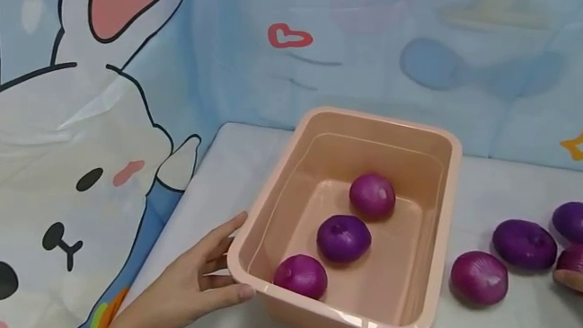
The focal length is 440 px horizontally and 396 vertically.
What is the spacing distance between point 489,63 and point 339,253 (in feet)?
1.220

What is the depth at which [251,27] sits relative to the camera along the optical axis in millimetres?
661

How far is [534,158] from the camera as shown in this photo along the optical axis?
0.789 meters

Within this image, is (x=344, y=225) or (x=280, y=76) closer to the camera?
(x=344, y=225)

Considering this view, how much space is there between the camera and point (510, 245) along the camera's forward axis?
66.5cm

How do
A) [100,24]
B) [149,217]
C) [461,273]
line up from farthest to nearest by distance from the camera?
[149,217], [461,273], [100,24]

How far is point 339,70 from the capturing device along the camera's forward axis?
2.332 feet

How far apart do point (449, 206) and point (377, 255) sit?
0.600 feet

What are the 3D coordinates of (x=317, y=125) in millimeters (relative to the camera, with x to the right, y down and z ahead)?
(39, -66, 678)

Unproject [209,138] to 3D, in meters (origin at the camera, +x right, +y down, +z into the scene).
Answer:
(-0.162, -0.055, 0.862)

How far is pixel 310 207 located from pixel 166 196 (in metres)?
0.245

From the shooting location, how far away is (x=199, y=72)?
74.7 centimetres

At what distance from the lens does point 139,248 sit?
0.695m

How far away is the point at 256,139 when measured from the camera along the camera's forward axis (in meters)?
0.899

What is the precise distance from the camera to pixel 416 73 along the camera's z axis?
681 millimetres

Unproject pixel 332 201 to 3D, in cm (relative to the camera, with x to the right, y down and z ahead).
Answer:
(7.0, 6.9, 77.6)

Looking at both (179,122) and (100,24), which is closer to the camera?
(100,24)

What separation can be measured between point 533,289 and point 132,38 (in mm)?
660

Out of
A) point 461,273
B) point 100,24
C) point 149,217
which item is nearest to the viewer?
point 100,24

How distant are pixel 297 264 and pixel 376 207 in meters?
0.165

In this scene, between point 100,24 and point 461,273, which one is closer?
point 100,24

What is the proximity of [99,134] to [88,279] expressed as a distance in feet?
0.665

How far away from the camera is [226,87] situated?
80.6 cm
